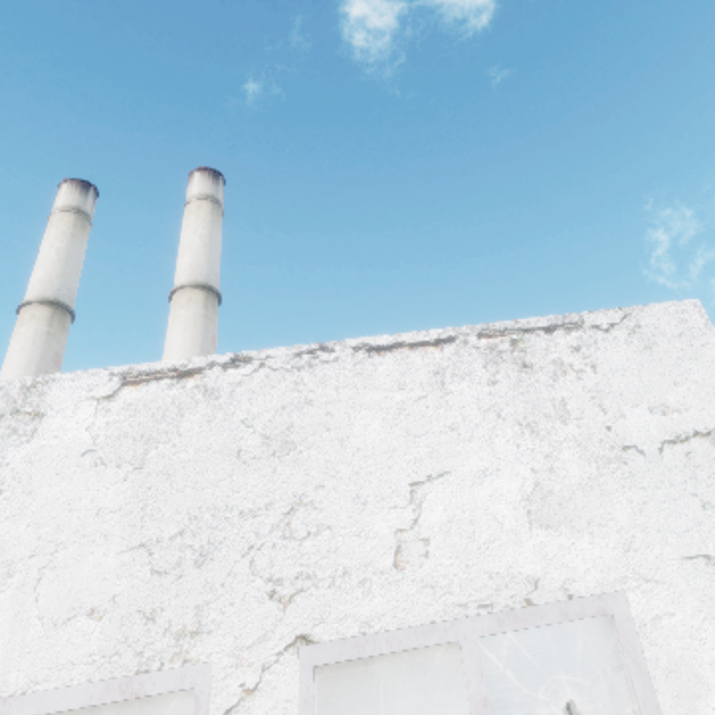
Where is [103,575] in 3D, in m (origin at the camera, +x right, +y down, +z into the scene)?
(-2.04, 1.77, 5.85)

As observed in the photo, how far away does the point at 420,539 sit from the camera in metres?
5.70

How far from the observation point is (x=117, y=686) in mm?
5443

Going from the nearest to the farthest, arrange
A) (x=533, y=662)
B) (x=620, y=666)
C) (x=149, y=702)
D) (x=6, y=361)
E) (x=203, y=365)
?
(x=203, y=365)
(x=620, y=666)
(x=533, y=662)
(x=149, y=702)
(x=6, y=361)

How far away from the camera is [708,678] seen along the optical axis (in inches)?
194

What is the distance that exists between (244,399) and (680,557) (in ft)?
14.0

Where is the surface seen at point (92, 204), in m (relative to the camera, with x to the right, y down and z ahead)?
(-14.40, -8.58, 36.80)

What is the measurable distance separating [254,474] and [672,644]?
151 inches

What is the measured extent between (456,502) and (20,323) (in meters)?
30.6

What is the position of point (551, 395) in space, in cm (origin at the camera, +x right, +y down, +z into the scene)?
(198, 38, 627)

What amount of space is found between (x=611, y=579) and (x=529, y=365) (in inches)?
84.0

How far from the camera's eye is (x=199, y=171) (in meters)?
36.4

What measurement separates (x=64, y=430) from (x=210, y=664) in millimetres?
2614

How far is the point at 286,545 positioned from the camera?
19.0ft

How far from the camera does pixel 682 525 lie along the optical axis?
550 centimetres

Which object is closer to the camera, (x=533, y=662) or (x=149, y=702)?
(x=533, y=662)

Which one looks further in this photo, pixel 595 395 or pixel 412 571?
pixel 595 395

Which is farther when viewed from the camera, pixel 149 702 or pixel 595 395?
pixel 149 702

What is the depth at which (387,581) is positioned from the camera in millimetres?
5561

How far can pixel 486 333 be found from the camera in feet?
22.0

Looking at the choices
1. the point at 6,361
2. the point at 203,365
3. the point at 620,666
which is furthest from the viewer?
the point at 6,361

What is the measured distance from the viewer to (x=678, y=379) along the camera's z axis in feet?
20.4

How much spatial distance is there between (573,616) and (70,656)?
13.0 feet
